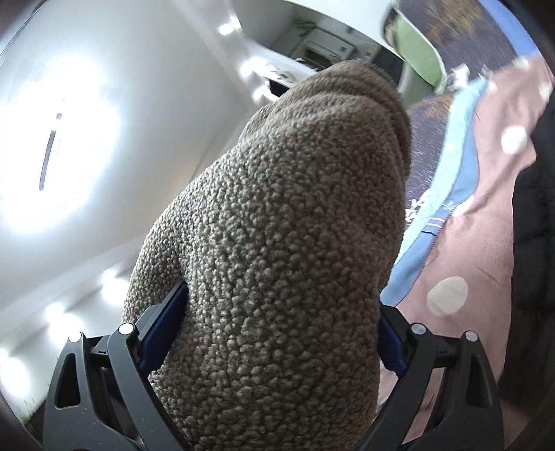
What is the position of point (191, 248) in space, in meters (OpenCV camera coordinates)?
(-0.039, 0.010, 0.095)

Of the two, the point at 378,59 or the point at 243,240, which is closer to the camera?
the point at 243,240

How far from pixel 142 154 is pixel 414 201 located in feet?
9.735

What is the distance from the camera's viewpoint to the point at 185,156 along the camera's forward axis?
10.703 feet

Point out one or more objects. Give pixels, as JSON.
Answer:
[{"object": "dark garment", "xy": [530, 243]}]

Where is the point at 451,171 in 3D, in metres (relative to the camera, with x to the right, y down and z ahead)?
(0.329, -0.105, 0.285)

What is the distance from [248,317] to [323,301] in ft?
0.087

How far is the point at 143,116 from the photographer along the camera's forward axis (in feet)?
6.292

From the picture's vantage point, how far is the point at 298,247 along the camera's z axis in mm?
75

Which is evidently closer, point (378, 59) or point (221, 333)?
point (221, 333)

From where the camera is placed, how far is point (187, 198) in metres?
0.109

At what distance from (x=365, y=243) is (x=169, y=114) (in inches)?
118.96

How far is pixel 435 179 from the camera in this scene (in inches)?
12.75

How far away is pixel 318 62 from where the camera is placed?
105.26 inches

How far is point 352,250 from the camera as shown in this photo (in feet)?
0.254

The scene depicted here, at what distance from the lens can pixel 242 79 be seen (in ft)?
8.856

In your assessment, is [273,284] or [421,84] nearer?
[273,284]

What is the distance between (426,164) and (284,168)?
17.22 inches
